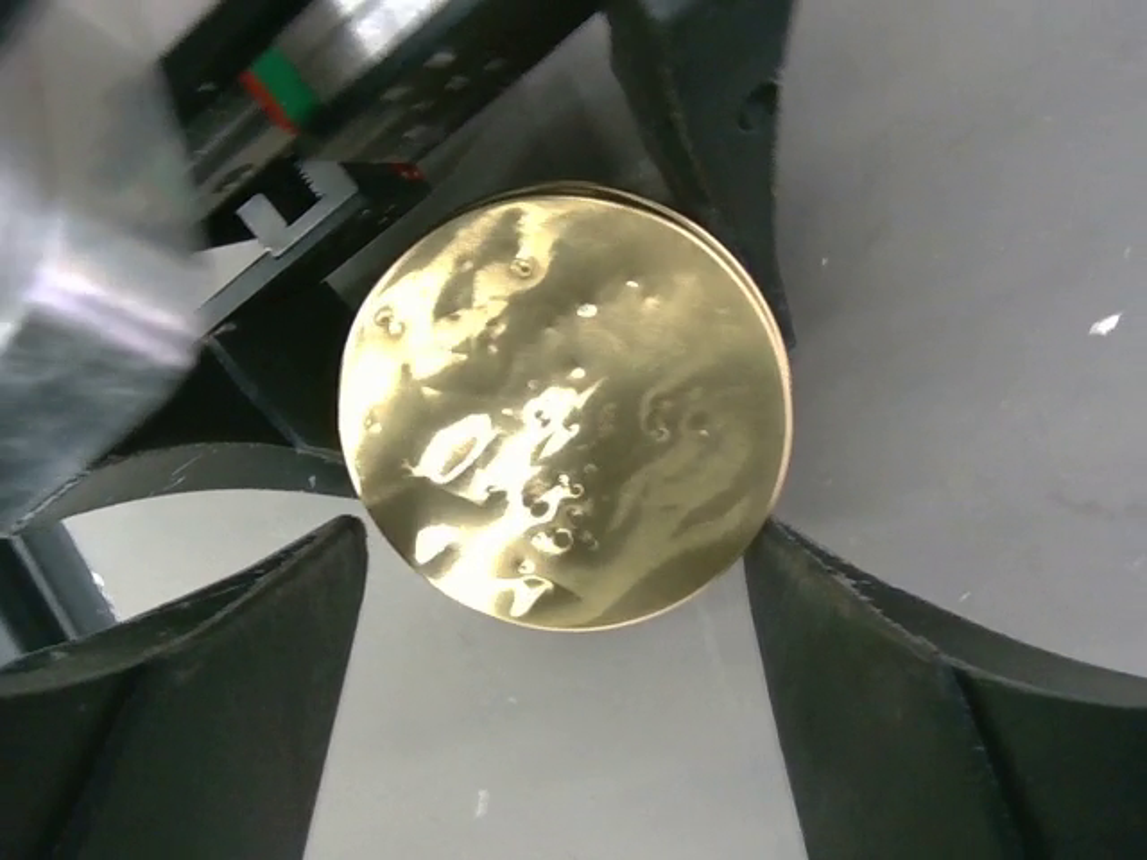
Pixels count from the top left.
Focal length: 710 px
What depth does the camera see the gold lid @ (567, 407) at?
1) 12 centimeters
2) 49 centimeters
3) 24 centimeters
4) 6 centimeters
-> 1
Planning a pinch grasp on the gold lid @ (567, 407): how wide is it?
1) 4 centimeters
2) 8 centimeters
3) 2 centimeters
4) 1 centimeter
-> 2
